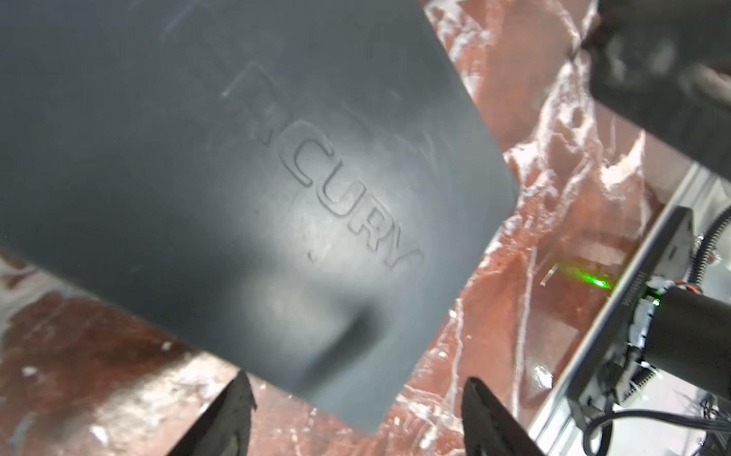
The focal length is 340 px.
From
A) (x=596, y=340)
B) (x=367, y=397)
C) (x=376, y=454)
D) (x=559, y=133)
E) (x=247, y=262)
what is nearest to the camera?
(x=247, y=262)

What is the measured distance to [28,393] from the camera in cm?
8.6

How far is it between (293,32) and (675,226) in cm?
36.3

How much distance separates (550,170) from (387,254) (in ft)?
0.450

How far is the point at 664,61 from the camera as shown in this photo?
61 mm

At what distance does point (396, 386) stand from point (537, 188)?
0.128 meters

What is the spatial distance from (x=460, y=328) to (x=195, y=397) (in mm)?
123

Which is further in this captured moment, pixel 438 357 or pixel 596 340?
pixel 596 340

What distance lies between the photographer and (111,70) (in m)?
0.061

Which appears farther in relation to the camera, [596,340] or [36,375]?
[596,340]

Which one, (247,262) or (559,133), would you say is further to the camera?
(559,133)

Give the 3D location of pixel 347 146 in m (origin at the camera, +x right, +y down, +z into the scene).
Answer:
(-0.005, -0.021, 0.091)

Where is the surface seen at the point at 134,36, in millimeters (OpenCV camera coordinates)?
(-44, -34, 62)

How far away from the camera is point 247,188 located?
0.079 m

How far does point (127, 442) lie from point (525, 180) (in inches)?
7.57

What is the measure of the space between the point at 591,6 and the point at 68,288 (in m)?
0.254

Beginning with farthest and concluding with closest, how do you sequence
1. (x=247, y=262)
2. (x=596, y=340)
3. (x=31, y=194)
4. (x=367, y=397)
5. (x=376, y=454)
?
1. (x=596, y=340)
2. (x=376, y=454)
3. (x=367, y=397)
4. (x=247, y=262)
5. (x=31, y=194)

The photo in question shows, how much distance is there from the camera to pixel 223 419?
0.080 metres

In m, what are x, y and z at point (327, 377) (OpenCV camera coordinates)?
(-0.012, 0.041, 0.107)

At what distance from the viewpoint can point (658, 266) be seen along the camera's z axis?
0.292 metres

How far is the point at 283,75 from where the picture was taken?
0.079 m

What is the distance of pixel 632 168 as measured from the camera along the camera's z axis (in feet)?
0.833

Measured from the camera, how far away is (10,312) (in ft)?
0.263
